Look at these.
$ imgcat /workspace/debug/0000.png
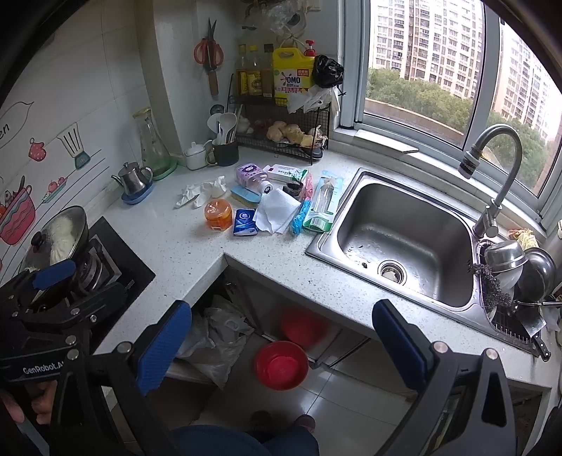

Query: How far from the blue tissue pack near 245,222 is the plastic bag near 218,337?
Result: approx. 62.7 cm
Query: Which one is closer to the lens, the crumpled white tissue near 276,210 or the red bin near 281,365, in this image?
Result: the crumpled white tissue
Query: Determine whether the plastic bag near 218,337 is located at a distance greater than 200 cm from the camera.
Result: no
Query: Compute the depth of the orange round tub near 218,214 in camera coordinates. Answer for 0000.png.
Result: approx. 45.2 cm
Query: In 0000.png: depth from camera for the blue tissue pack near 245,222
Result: approx. 47.7 cm
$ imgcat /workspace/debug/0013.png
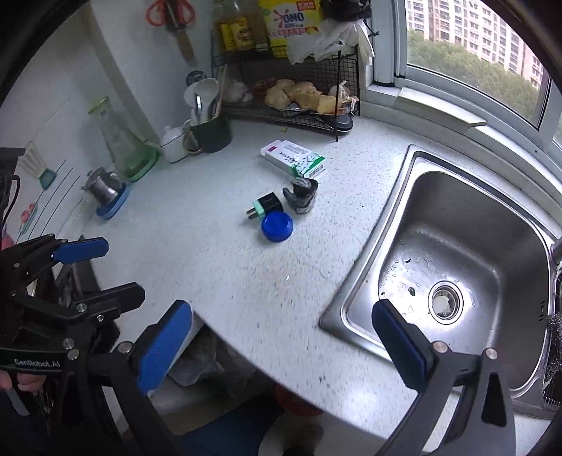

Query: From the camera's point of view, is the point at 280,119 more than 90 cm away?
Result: no
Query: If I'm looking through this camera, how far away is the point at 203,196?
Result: approx. 39.1 cm
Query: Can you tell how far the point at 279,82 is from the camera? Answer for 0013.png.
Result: approx. 39.9 cm
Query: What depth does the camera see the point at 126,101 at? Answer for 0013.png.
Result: approx. 37.3 cm
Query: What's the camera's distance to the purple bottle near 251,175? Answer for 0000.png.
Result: approx. 54.7 cm
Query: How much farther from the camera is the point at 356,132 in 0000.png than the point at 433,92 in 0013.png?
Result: 34.1 cm
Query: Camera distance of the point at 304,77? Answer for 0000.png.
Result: approx. 51.9 cm
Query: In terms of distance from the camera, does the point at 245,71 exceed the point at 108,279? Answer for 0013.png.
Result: yes
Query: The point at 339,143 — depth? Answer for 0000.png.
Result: approx. 71.4 cm
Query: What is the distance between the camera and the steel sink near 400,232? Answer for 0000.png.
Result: approx. 66.9 cm
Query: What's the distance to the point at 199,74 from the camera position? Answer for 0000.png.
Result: approx. 54.2 cm
